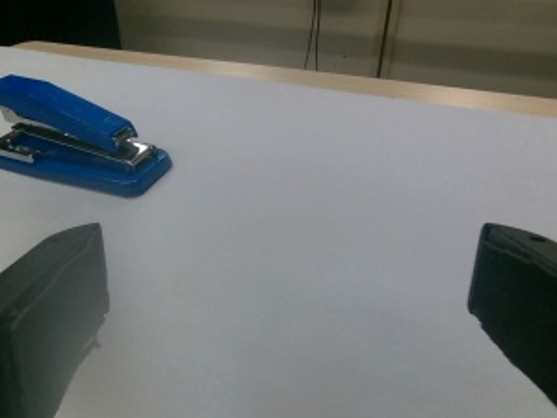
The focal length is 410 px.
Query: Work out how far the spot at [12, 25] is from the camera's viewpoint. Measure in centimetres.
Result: Estimated at 94 cm.
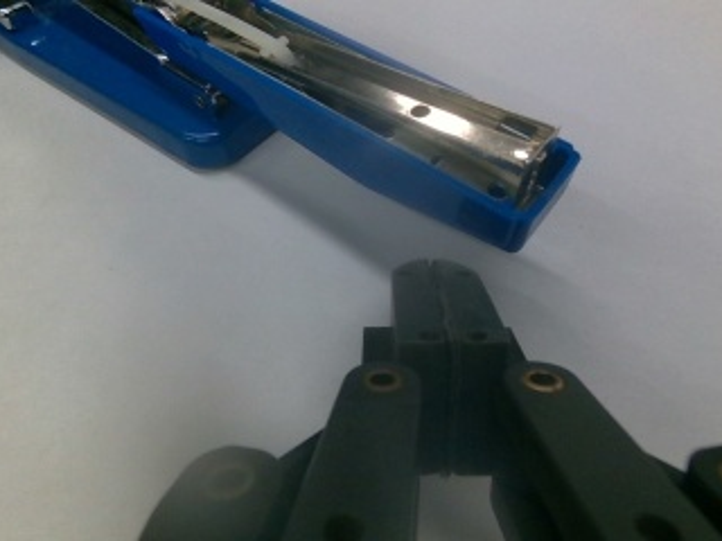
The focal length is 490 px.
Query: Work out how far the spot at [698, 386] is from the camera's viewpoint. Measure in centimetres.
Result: Estimated at 11 cm.
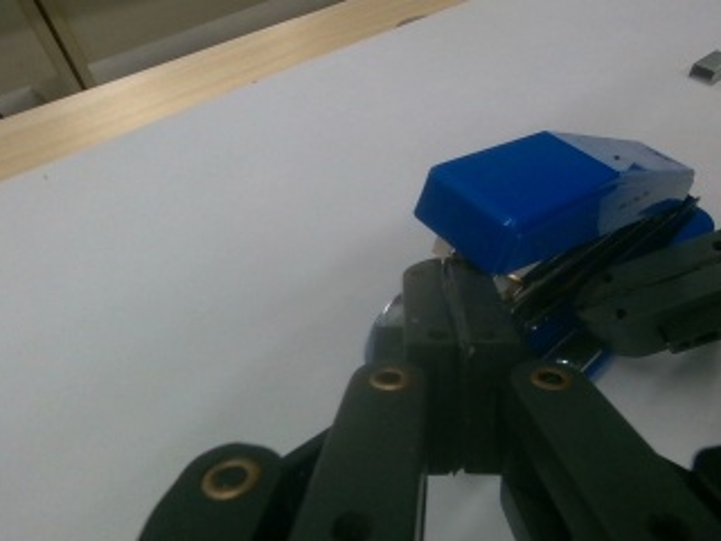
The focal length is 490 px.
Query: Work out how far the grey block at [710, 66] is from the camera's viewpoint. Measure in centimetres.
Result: Estimated at 25 cm.
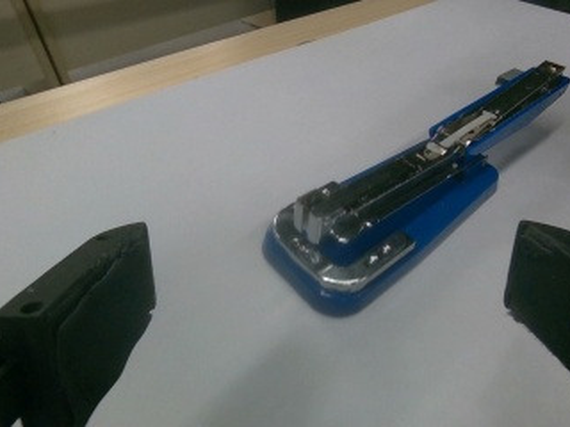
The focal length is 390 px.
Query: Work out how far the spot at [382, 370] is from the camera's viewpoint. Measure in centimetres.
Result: Estimated at 15 cm.
